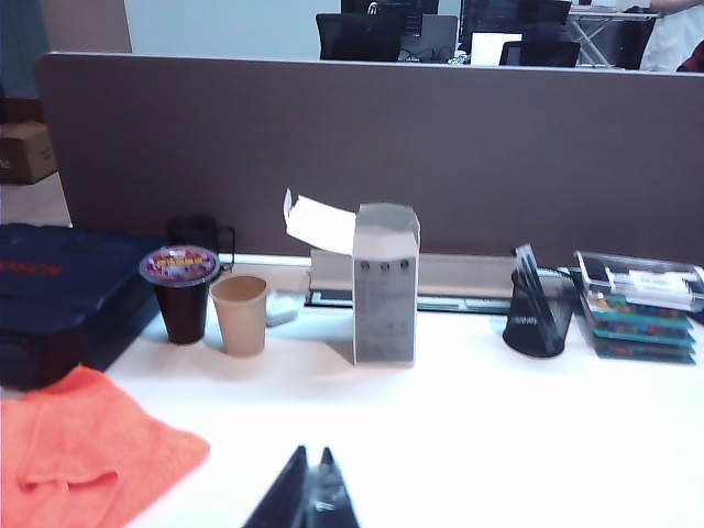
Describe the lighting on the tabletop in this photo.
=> Very bright and overexposed
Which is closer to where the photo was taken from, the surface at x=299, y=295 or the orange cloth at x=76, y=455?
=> the orange cloth at x=76, y=455
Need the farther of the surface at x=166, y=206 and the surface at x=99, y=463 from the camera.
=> the surface at x=166, y=206
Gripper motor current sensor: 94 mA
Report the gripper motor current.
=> 94 mA
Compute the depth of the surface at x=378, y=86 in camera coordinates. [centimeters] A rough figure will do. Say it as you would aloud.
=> seventy-four centimetres
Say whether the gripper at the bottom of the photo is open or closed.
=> Nearly closed
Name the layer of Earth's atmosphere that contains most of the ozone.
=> The stratosphere
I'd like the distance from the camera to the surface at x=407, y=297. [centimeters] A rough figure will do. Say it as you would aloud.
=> fifty-nine centimetres
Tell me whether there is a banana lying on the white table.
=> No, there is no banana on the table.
